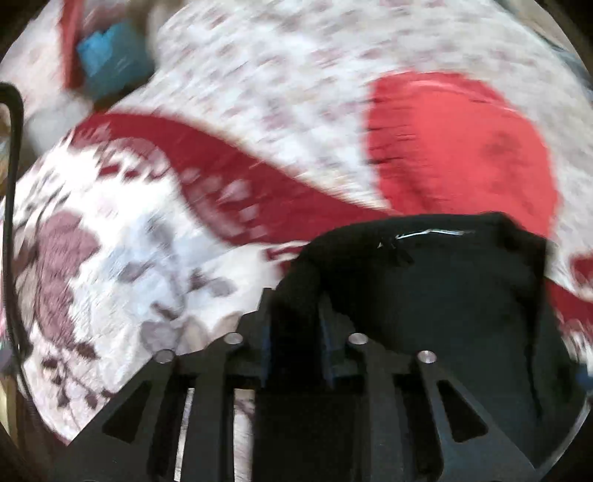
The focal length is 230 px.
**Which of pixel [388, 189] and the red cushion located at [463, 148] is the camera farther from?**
pixel [388, 189]

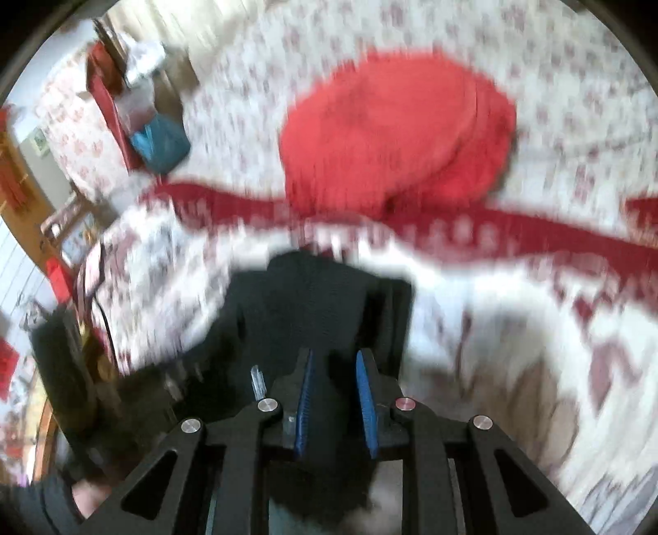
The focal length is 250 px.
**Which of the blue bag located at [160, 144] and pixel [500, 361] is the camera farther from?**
blue bag located at [160, 144]

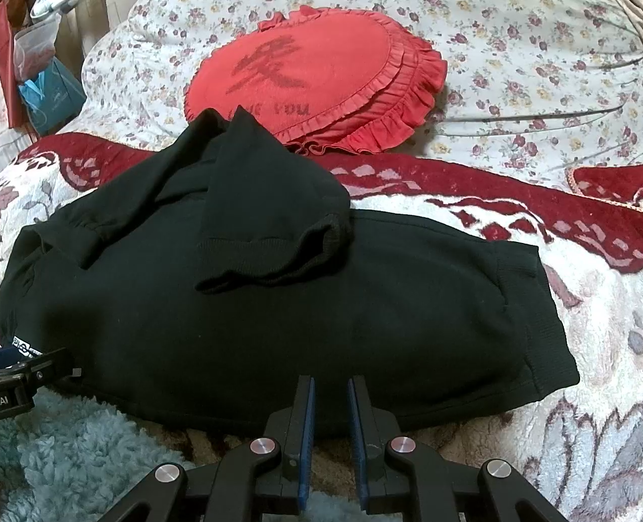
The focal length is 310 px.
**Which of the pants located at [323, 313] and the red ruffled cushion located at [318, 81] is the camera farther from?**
red ruffled cushion

